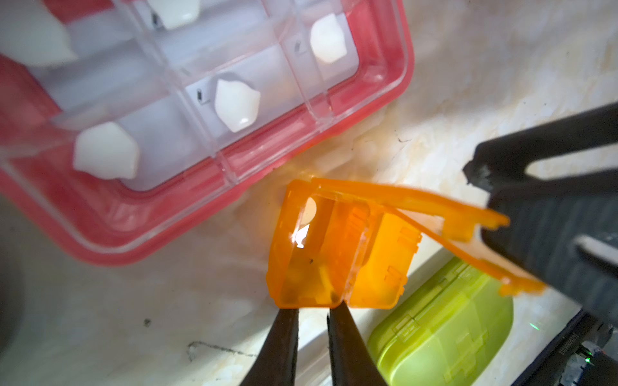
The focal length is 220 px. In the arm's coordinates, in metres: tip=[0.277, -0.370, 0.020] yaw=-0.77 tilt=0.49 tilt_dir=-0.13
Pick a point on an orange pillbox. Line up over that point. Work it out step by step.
Orange pillbox: at (334, 260)
Spot straight below the gripper: (304, 299)
Offset right in the image ≈ 0.008 m
Offset up in the image ≈ 0.025 m
Image right, in the arm's axes = (cos(yaw), sin(yaw)) = (cos(-0.77), sin(-0.77)) = (0.718, -0.696)
Image up, in the arm's axes = (-sin(yaw), cos(yaw)) = (0.696, 0.718)
Move = offset right * image right + offset up * image up = 0.008 * (0.718, -0.696) + 0.025 * (0.696, 0.718) = (0.023, 0.012) m
Goal = tip + move = (0.277, -0.370) + (0.023, 0.012) = (0.300, -0.358) m
Distance to move = sqrt(0.023^2 + 0.012^2) = 0.026 m
Lined up already (within 0.02 m)? 0.026 >= 0.02, so no
